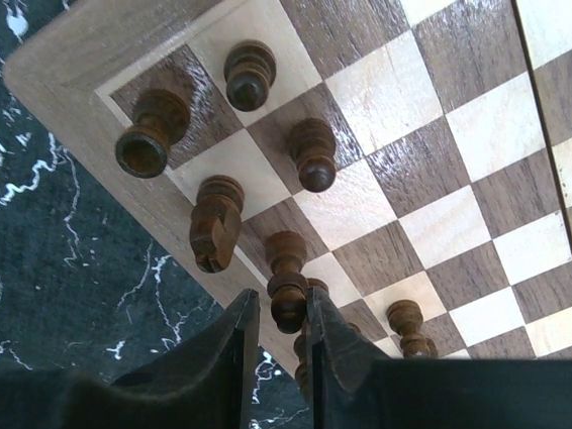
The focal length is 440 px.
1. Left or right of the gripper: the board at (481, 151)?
right
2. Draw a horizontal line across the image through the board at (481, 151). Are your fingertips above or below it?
below
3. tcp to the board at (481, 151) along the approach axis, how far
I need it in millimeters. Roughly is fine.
42
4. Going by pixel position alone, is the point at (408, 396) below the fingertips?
yes
